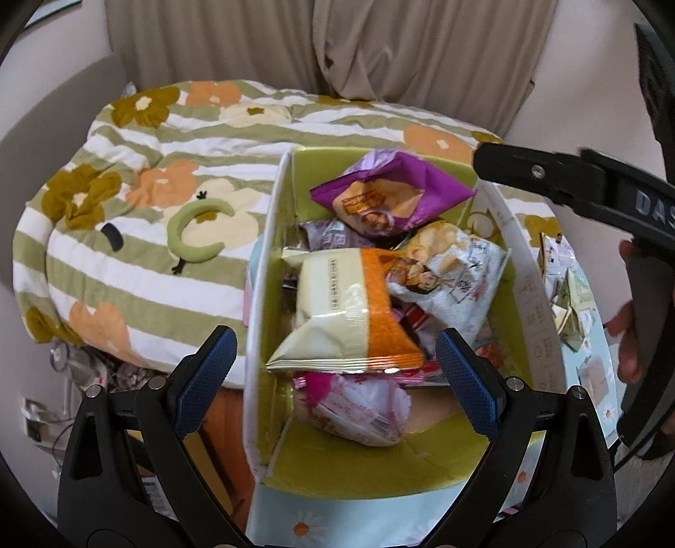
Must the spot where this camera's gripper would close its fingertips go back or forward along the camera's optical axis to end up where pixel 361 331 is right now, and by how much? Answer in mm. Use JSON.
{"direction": "forward", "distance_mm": 36}

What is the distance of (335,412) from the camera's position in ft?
0.618

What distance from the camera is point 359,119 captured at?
2.931 ft

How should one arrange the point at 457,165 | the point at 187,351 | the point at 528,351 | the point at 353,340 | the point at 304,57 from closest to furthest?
the point at 353,340
the point at 528,351
the point at 457,165
the point at 187,351
the point at 304,57

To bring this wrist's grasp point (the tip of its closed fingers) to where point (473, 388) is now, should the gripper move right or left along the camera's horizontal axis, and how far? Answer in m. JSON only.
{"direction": "right", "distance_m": 0.047}

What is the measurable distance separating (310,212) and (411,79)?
113.0cm

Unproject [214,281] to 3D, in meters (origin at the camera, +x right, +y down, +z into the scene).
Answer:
(-0.267, 0.047, 0.523)

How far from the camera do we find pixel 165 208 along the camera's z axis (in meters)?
0.609

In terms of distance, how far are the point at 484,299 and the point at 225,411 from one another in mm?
881

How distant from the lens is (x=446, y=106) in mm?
1129

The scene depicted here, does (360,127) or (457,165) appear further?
(360,127)

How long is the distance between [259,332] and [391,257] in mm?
128

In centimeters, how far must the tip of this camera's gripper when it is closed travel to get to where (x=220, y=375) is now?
6.3

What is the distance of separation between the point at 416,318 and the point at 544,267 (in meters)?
0.305

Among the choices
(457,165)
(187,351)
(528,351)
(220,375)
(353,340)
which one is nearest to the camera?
(220,375)

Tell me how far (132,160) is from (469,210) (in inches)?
37.62

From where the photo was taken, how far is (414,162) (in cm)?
21.3

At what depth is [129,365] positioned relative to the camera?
72.4cm

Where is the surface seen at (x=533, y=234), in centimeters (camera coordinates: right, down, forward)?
(69.0, -8.9, 71.6)

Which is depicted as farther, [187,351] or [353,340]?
[187,351]

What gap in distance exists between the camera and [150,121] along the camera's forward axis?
0.685m

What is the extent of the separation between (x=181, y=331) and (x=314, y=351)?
0.449 metres

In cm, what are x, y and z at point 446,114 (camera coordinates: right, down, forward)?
(59.9, -79.6, 116.6)

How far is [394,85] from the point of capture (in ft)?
3.314

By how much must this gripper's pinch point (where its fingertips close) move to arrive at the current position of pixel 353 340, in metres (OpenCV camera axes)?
(0.011, 0.019, 0.037)

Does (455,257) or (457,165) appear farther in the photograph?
(457,165)

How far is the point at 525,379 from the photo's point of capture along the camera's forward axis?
0.645 ft
